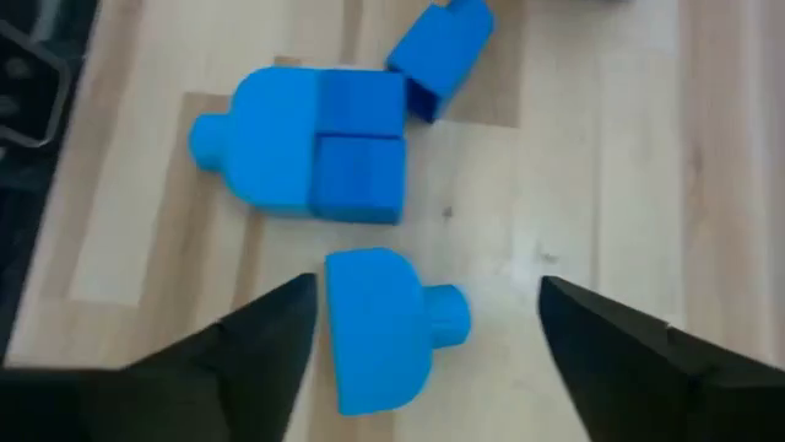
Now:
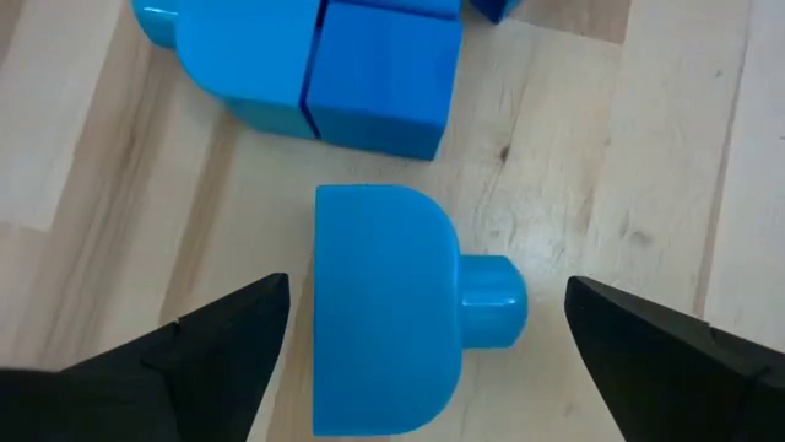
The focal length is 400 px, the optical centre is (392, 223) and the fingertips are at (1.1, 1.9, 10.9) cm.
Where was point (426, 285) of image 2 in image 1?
[401, 309]
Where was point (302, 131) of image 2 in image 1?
[306, 215]
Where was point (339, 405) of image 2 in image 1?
[356, 394]
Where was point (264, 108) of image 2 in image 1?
[283, 206]
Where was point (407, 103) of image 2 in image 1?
[376, 196]
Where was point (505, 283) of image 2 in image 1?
[454, 302]
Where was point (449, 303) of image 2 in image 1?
[419, 320]
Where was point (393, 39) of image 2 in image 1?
[362, 156]
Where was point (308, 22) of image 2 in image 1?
[308, 150]
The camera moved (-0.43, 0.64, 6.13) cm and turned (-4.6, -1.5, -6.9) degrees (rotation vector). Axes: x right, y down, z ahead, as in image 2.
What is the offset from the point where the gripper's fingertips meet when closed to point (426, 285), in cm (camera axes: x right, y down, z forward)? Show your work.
Same point in image 1: (401, 309)
Lens distortion: small
With the camera's turn undone = (401, 309) rotated by (4.6, 1.5, 6.9) degrees = (403, 277)
Parallax in x = 403 - 426 = -23 px
Pixels from centre = 403 - 392 = 11 px
Depth = (focal length * move right - pixels from centre * move ahead) / parallax = (400 * (-0.43) - 11 * 6.13) / (-23) = (-172 - 67.43) / (-23) = -239.43 / (-23) = 10.4 cm
Right of the camera = (x - centre x) * depth / focal length = (426 - 392) * 10.4 / 400 = 0.9 cm
Down from the camera = (y - centre y) * depth / focal length = (285 - 223) * 10.4 / 400 = 1.6 cm
From the fingertips = (right, down, depth) - fingertips = (0.9, 1.6, 10.4) - (1.1, 1.9, 10.9) = (-0.2, -0.3, -0.5) cm
Is that point where the fingertips would close? yes
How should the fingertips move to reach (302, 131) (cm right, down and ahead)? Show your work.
Same point in image 1: (306, 215)
Lens distortion: small
With the camera's turn undone = (306, 215) rotated by (4.6, 1.5, 6.9) degrees = (320, 173)
Parallax in y = 173 - 131 = 42 px
Pixels from centre = 173 - 223 = -50 px
Depth = (focal length * move down - pixels from centre * move ahead) / parallax = (400 * 0.64 - (-50) * 6.13) / 42 = (256 - (-306.5)) / 42 = 562.5 / 42 = 13.4 cm
Right of the camera = (x - centre x) * depth / focal length = (302 - 392) * 13.4 / 400 = -3.0 cm
Down from the camera = (y - centre y) * depth / focal length = (131 - 223) * 13.4 / 400 = -3.1 cm
From the fingertips = (right, down, depth) - fingertips = (-3.0, -3.1, 13.4) - (1.1, 1.9, 10.9) = (-4.1, -5.0, 2.5) cm
Is that point where the fingertips would close? no
